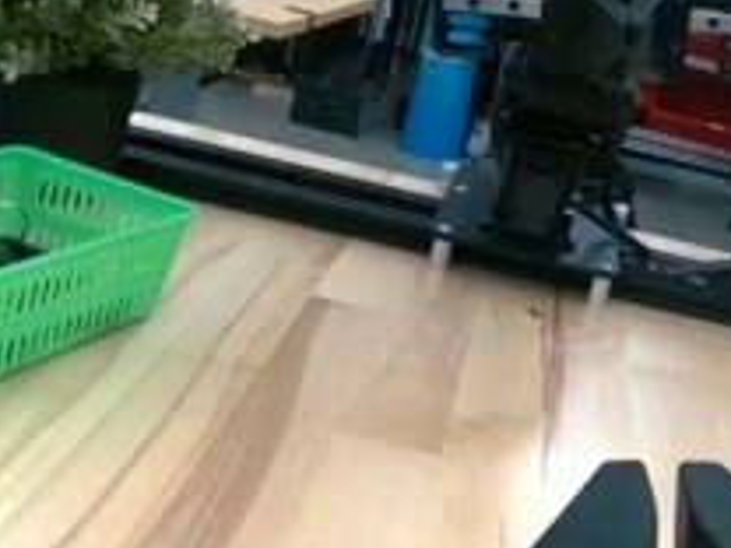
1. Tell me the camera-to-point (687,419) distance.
59.1 cm
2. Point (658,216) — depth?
414.8 cm
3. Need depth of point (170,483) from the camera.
45.2 cm
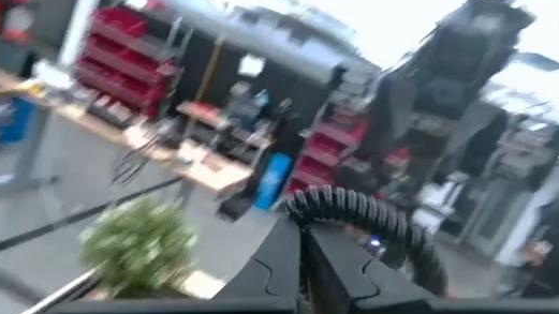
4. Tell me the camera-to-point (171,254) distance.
58.6 cm
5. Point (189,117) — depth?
469.8 cm
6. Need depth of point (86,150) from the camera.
368.9 cm
